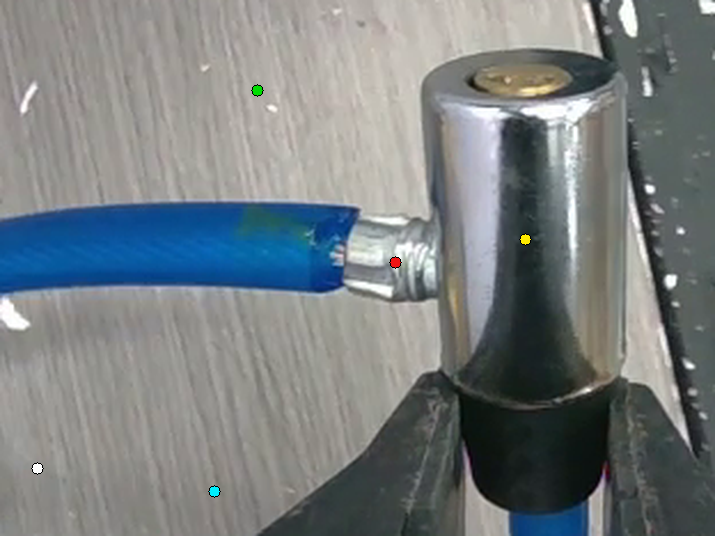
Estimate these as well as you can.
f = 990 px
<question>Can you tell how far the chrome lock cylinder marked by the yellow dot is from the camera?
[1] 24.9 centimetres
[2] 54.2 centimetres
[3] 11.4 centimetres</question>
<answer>3</answer>
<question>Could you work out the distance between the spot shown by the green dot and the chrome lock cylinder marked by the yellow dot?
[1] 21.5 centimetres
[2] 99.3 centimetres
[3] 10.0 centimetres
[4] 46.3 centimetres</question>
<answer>1</answer>
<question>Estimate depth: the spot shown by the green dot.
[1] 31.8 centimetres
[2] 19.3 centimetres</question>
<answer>1</answer>
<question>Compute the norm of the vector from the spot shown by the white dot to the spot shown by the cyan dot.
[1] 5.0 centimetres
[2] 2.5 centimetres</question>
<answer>1</answer>
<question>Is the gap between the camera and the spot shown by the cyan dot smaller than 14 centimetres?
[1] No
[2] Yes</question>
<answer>1</answer>
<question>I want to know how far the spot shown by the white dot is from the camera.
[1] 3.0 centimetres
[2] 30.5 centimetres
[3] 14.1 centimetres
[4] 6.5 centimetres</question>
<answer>2</answer>
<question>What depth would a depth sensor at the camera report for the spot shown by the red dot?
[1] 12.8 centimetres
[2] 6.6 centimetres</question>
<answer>1</answer>
